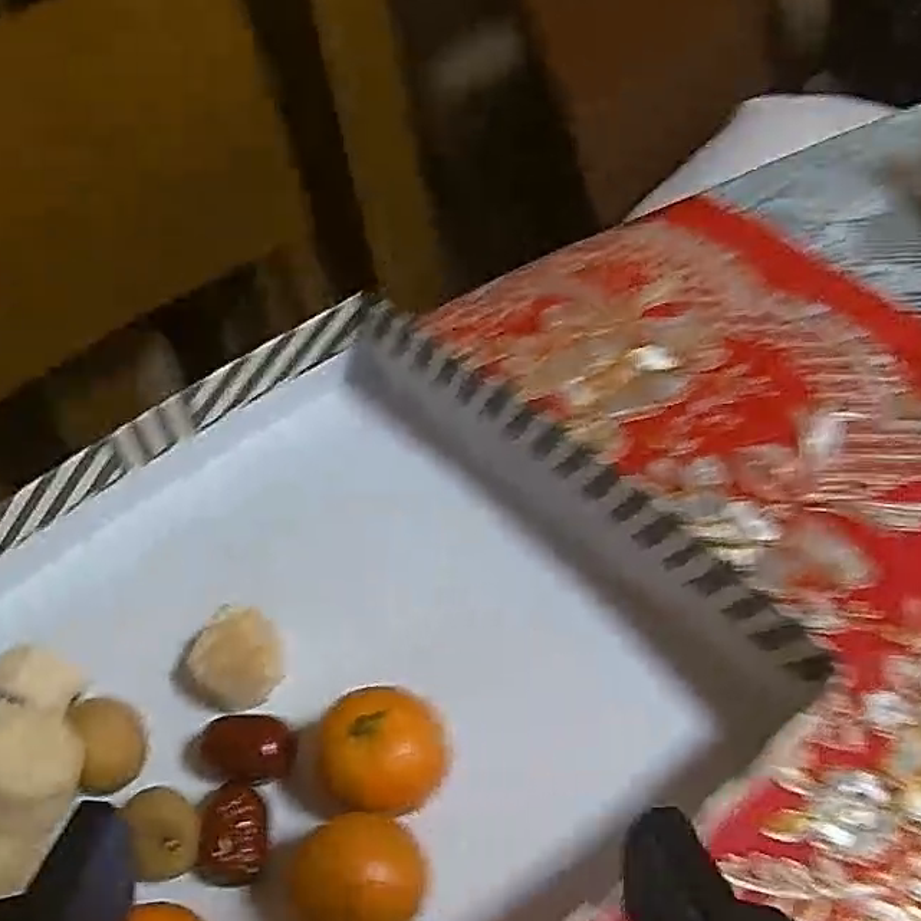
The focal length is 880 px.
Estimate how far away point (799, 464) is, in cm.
28.0
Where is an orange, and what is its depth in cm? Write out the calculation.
Position in the image: (354, 877)
Endpoints: (280, 879), (430, 879)
Span in pixels = 430 - 280 = 150 px
True span ~ 3.5 cm
Distance = focal length * true span / span in pixels = 880 * 3.5 / 150 = 20.5 cm
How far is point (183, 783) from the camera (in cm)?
24.8
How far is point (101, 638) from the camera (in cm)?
28.8
